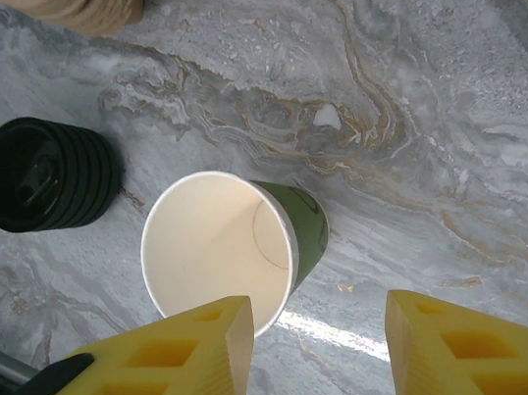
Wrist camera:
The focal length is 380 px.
Distance, please: fingertips to the cup at (59, 170). (in inches) Number only.
11.1

